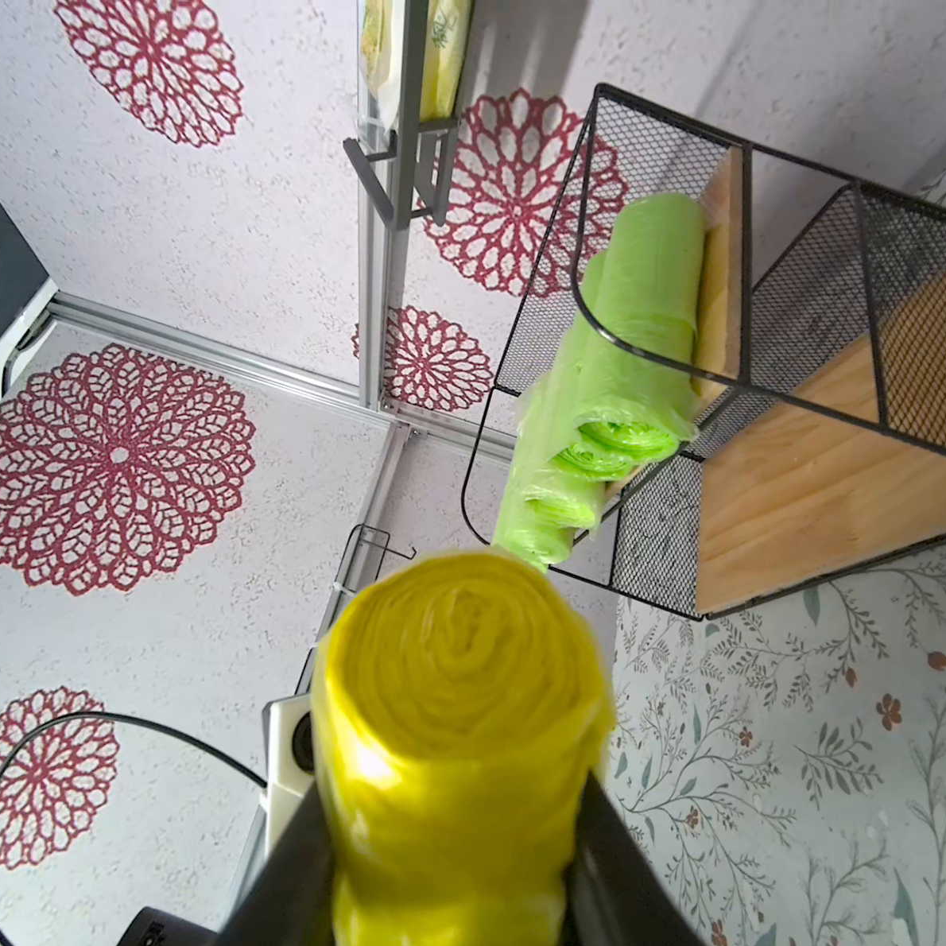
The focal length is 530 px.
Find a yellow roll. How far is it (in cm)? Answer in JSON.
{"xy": [461, 703], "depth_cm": 6.8}
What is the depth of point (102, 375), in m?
0.837
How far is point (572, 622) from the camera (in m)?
0.077
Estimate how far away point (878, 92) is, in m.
0.392
